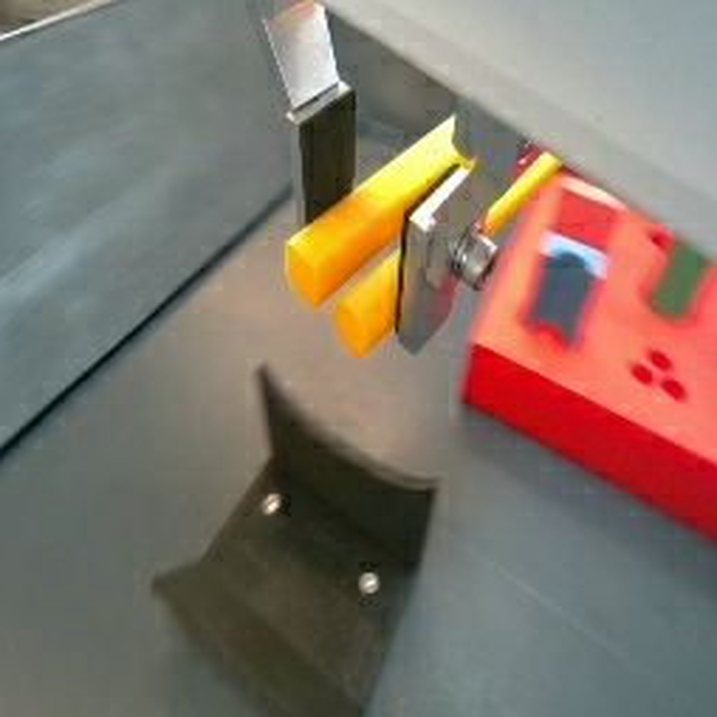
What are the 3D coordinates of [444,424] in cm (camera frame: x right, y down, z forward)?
(6.7, 3.9, 34.5)

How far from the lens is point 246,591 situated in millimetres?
266

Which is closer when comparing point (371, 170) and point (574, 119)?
point (574, 119)

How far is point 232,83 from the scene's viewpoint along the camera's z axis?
0.494 meters

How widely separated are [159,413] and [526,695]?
29.2 centimetres

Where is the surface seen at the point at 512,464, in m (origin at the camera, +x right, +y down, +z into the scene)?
(0.113, 0.059, 0.327)

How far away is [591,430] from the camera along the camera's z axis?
307mm

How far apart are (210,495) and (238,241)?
0.764 ft

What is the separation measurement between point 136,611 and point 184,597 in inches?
2.06

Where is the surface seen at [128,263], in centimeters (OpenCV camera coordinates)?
(-20.8, -6.4, 39.1)

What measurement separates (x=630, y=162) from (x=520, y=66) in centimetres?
2.0

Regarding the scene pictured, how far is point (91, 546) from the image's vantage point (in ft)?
0.937

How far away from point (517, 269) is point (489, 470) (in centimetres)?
13.1

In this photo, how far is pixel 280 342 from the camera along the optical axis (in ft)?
1.276

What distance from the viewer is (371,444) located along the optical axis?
1.096 feet

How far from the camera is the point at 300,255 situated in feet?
0.469

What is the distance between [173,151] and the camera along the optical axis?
437 millimetres

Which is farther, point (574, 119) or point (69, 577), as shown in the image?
point (69, 577)

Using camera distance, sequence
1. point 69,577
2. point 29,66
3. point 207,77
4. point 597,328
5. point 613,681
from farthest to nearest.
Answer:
point 207,77, point 29,66, point 597,328, point 69,577, point 613,681

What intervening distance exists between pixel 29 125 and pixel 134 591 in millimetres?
306

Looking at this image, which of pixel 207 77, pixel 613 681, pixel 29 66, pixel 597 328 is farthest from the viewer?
pixel 207 77

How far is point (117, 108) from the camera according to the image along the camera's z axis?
40.9cm

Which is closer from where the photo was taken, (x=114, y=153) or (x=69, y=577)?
(x=69, y=577)
